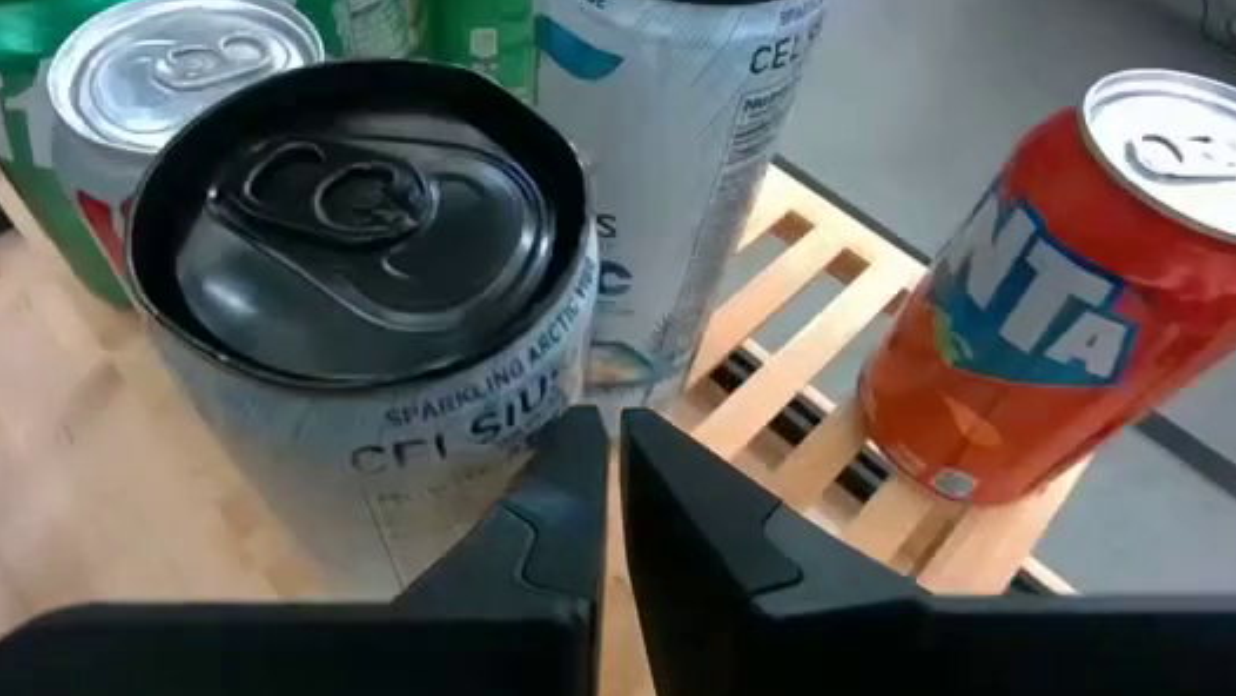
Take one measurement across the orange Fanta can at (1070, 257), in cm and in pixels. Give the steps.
Physical size ≈ 6.6 cm
Edges: (1004, 164), (1168, 396)
Apparent size = √((1168 − 1004)² + (396 − 164)²) = 284 px
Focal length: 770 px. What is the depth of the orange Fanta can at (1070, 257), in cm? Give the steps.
Distance from the camera = focal length × physical size ÷ apparent size = 770 × 6.6 ÷ 284 = 17.9 cm
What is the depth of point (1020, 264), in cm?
17.3
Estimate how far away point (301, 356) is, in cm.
9.0
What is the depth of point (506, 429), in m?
0.099
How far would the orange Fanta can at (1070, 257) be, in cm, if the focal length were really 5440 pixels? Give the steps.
Distance from the camera = focal length × physical size ÷ apparent size = 5440 × 6.6 ÷ 284 = 126.4 cm
